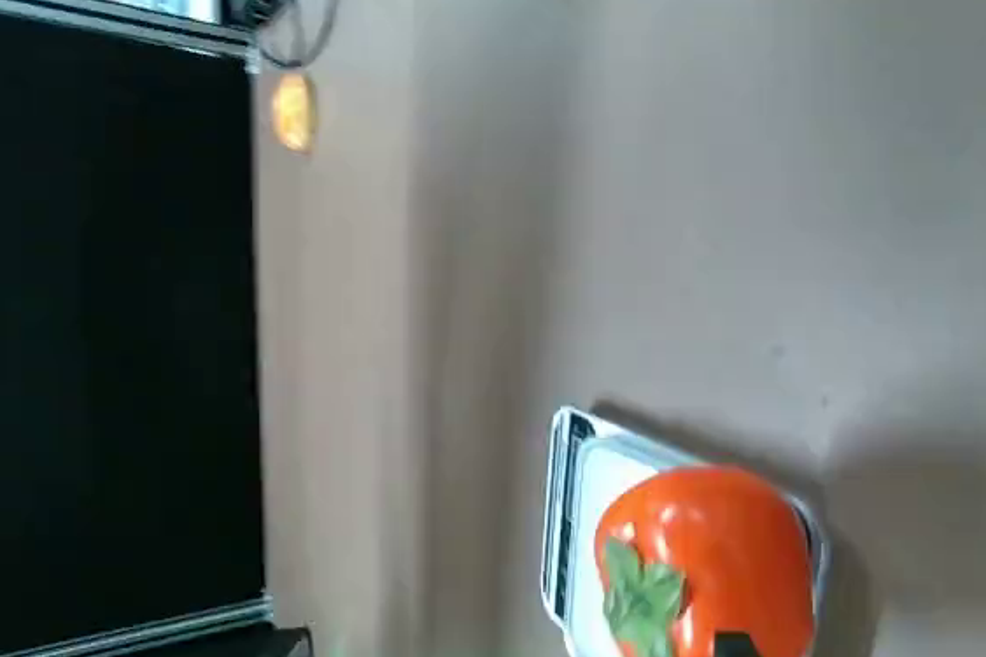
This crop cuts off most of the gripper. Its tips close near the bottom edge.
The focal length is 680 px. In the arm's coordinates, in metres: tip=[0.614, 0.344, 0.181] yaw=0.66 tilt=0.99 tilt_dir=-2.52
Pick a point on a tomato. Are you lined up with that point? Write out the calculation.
Tomato: pixel (703, 543)
Where the gripper would land if lowered straight down: (936, 518)
Gap right in the picture: about -0.028 m
Gap up in the picture: about -0.001 m
Picture right, in the arm's axes = (cos(yaw), sin(yaw)) = (cos(0.66), sin(0.66)) = (0.790, 0.613)
Picture up, in the arm's axes = (-sin(yaw), cos(yaw)) = (-0.613, 0.790)
Move = gap right * picture right + gap up * picture up = -0.028 * (0.790, 0.613) + (-0.001) * (-0.613, 0.790) = (-0.022, -0.018) m
Target = tip + move = (0.614, 0.344) + (-0.022, -0.018) = (0.592, 0.326) m
Length of the move = sqrt((-0.022)^2 + (-0.018)^2) = 0.028 m
Lined up (within 0.02 m)? 0.028 >= 0.02, so no
